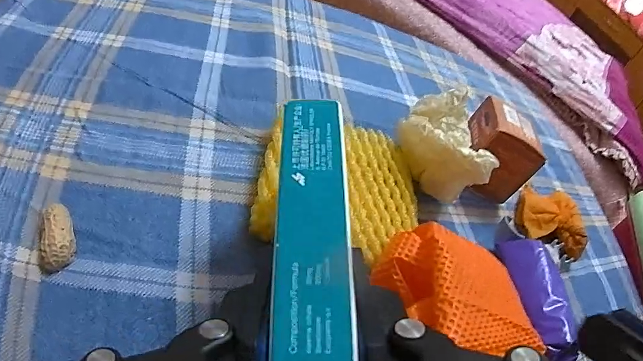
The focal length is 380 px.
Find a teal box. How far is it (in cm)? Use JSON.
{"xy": [313, 298], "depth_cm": 8.4}
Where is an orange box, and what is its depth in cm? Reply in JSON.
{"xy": [500, 130], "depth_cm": 20.8}
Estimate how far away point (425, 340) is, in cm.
7.4
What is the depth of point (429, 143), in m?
0.191
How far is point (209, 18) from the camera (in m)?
0.260
